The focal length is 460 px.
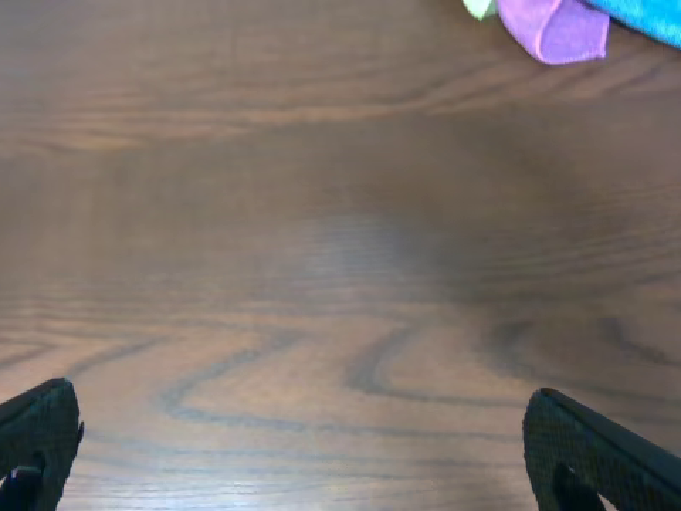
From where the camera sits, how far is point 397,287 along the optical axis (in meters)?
0.34

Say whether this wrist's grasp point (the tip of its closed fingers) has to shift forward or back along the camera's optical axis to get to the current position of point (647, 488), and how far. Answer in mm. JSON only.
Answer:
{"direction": "back", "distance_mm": 27}

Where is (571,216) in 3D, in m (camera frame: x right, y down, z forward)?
(0.169, -0.029, 0.355)

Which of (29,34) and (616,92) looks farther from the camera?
(29,34)

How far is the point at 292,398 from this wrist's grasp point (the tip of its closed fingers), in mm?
235

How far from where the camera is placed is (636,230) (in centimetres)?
34.8

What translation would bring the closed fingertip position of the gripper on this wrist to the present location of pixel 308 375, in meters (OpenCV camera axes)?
(-0.014, 0.050, 0.229)

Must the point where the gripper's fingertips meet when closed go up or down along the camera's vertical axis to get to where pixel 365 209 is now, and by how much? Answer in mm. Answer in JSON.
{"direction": "up", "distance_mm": 71}

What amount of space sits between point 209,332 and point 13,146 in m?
0.28

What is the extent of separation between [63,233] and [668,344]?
46.2cm

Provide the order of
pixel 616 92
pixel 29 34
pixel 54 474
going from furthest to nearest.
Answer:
pixel 29 34 → pixel 616 92 → pixel 54 474

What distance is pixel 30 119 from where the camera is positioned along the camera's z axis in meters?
0.42

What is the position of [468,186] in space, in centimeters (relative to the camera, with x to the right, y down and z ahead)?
(9.9, -5.4, 36.8)

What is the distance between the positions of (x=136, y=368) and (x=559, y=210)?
0.34 meters

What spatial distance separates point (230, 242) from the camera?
0.36 metres

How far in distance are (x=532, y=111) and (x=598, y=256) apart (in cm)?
12.9

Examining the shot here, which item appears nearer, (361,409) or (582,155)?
(361,409)

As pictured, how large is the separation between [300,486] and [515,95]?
34.5 centimetres

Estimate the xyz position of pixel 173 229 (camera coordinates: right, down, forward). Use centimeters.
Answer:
(-13.8, -2.2, 36.9)

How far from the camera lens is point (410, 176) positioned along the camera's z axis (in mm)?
374

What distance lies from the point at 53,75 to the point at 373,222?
14.16 inches

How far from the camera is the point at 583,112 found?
385 millimetres

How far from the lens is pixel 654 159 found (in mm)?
367

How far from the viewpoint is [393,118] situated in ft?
1.29

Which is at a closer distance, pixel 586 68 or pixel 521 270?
pixel 521 270

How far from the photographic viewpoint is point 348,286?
34.5cm

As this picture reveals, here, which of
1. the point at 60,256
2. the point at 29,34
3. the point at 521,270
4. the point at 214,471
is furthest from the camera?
the point at 29,34
